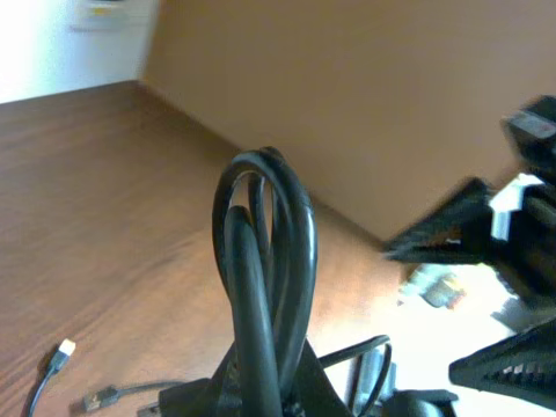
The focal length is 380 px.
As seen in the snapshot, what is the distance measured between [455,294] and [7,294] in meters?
2.41

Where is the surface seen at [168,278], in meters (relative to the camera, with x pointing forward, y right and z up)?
(0.533, -0.155, -0.100)

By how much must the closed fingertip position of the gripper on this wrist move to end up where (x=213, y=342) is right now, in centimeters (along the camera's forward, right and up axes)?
(39.4, -8.3, -14.1)

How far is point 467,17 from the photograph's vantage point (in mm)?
670

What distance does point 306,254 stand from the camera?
76 millimetres

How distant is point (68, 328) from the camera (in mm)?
418

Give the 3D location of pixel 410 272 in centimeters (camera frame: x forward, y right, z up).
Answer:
(85.8, 30.3, -14.7)

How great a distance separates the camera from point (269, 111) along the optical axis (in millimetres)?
879

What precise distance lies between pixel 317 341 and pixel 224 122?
0.58m

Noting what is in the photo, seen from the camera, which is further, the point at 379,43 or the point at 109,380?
the point at 379,43

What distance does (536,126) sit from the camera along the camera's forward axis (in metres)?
0.18

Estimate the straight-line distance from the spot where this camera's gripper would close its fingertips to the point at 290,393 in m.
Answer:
0.03

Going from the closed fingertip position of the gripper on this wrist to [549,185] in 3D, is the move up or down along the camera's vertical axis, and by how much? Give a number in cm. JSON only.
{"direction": "up", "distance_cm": 4.7}

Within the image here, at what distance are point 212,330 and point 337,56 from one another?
59.0 cm

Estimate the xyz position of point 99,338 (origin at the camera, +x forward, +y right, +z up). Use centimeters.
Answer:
(42.5, -20.4, -14.8)

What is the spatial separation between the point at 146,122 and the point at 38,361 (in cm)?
56.4

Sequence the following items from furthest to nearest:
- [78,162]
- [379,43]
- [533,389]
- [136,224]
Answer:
1. [379,43]
2. [78,162]
3. [136,224]
4. [533,389]

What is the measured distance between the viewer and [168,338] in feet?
1.52

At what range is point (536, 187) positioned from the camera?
231 mm

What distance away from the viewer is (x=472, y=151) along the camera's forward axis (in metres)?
0.75

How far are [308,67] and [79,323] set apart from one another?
0.65m

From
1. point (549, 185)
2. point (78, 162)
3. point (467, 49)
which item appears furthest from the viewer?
point (467, 49)

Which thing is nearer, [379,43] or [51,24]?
[51,24]

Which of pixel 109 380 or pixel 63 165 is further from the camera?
pixel 63 165

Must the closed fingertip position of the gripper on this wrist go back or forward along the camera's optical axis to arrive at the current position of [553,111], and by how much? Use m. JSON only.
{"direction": "forward", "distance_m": 0.085}

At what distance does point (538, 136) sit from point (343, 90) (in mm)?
656

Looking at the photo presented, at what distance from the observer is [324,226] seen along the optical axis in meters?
0.84
